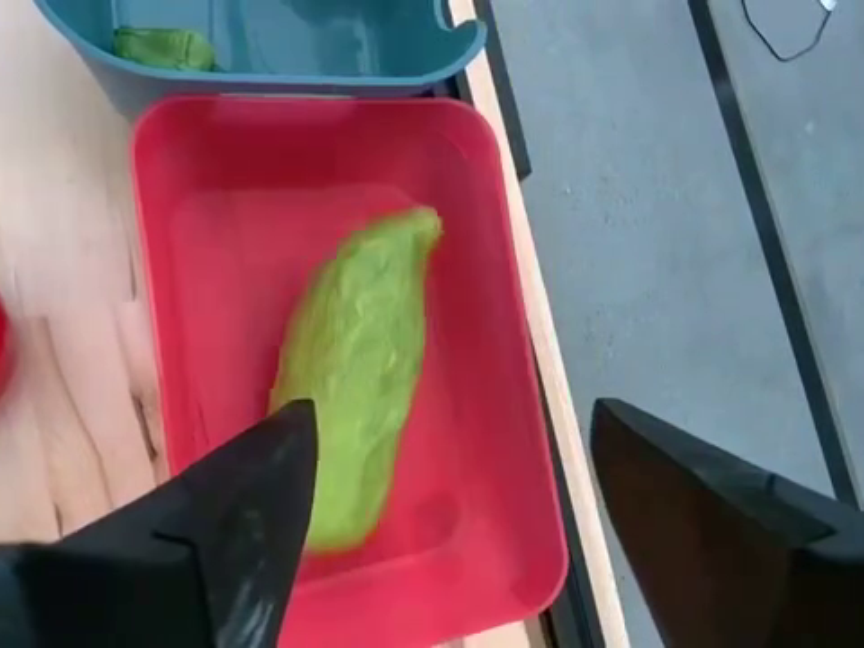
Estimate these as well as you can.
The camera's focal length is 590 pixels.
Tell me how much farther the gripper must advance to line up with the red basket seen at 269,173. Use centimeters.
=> About 15.2 cm
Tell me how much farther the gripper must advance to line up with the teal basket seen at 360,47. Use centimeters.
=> About 20.5 cm
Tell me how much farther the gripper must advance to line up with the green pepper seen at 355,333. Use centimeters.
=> About 10.3 cm
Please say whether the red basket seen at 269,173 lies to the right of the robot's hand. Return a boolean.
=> False
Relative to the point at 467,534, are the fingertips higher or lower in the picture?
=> Higher
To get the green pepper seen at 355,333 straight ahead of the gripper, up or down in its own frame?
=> Down
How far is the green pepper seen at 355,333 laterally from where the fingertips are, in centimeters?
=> 2.8 cm to the left
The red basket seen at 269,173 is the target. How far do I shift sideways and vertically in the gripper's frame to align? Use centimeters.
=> 6.6 cm to the left, then 3.0 cm up
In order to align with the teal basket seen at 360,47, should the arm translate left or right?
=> Left
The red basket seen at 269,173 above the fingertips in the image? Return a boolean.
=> True
